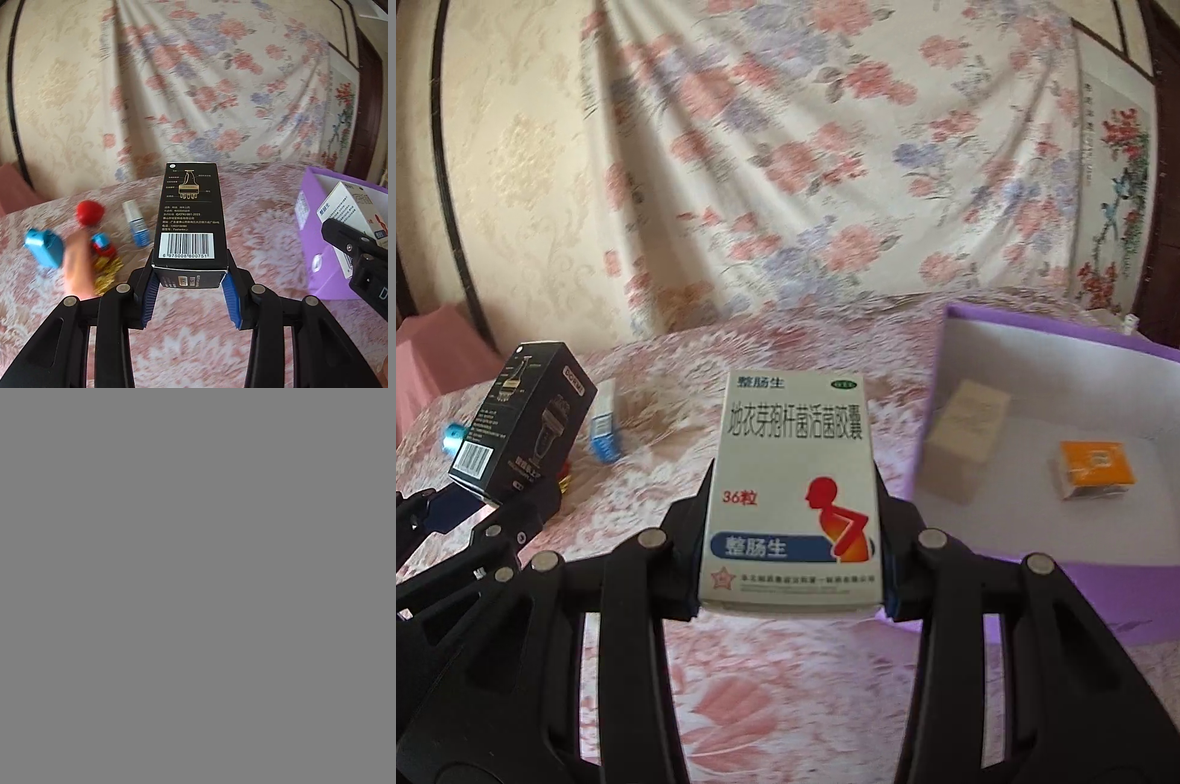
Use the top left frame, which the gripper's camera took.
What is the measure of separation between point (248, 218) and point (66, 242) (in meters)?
0.366

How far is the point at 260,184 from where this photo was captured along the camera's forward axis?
0.512 metres

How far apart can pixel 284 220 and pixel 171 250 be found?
351 millimetres

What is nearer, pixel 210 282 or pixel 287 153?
pixel 210 282

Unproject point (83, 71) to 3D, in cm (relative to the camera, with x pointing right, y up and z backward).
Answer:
(-44.1, 51.0, -52.3)

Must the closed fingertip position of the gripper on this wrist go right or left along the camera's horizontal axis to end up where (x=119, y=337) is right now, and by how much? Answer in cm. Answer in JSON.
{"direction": "left", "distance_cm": 2.1}

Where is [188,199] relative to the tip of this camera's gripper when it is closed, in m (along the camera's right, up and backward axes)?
(0.001, 0.040, 0.016)

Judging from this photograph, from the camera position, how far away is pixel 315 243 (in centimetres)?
24.3

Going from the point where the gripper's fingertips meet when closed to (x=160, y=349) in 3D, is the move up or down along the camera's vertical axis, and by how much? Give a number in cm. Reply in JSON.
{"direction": "down", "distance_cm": 14.6}

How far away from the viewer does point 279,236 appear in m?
0.327

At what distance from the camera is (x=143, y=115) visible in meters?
0.636

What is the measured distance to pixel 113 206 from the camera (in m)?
0.422

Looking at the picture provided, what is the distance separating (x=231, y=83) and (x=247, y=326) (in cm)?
80.3

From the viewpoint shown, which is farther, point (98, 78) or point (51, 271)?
point (98, 78)

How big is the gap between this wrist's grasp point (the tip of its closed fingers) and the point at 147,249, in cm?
20.7

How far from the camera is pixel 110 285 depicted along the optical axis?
24.1 cm

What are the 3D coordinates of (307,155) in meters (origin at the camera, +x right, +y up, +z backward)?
(0.726, 0.262, -0.998)

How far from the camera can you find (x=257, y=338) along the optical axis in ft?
0.147

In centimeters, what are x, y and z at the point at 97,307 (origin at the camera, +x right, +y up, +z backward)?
(-4.2, -4.9, -6.2)

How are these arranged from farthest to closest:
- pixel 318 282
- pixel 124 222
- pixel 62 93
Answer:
pixel 62 93
pixel 124 222
pixel 318 282

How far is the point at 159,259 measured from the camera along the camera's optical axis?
3.31 inches

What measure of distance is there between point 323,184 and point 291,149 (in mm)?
690

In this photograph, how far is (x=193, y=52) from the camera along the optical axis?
0.552m

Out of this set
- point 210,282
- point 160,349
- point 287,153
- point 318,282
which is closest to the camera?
point 210,282

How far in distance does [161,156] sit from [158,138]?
0.077m

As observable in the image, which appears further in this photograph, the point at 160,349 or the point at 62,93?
the point at 62,93

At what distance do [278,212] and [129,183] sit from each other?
40.8cm
